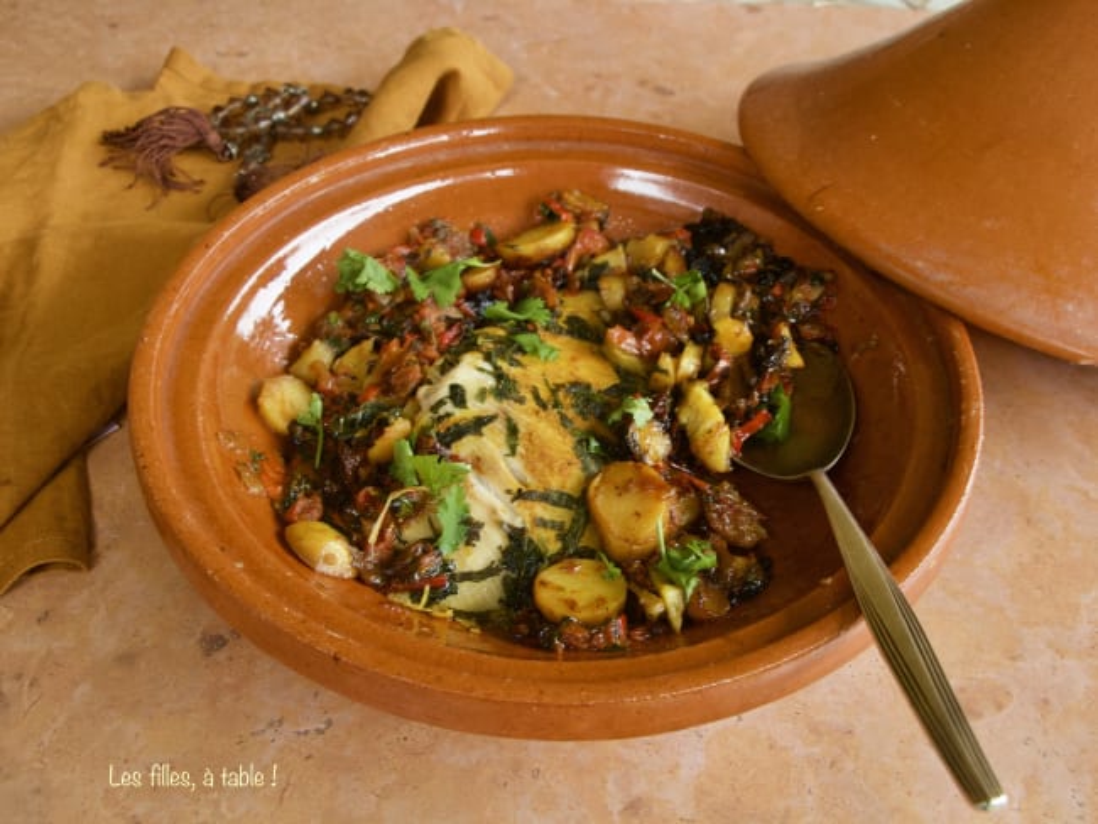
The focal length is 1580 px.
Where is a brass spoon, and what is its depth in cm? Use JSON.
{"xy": [869, 568], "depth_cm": 52.1}
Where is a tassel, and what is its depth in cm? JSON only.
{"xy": [164, 147], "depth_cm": 79.1}
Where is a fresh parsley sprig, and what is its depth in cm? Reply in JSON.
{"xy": [438, 490], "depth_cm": 56.7}
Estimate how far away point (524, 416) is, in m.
0.598
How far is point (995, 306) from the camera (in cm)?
58.6
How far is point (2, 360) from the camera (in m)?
0.683
